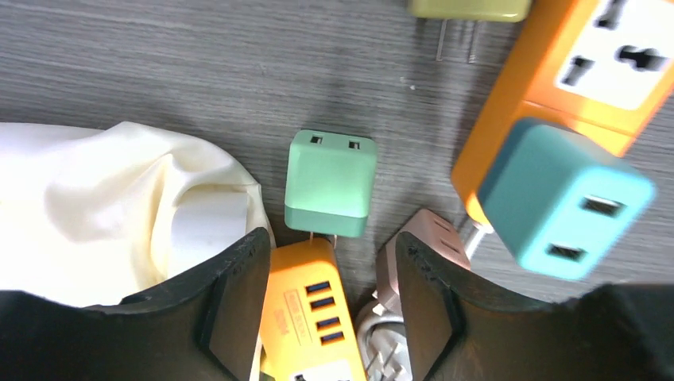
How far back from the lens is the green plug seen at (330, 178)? ~16 centimetres
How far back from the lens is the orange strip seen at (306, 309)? ~18 centimetres
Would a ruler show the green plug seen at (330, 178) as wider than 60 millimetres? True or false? false
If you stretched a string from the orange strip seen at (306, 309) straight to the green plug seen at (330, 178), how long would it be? ~7 centimetres
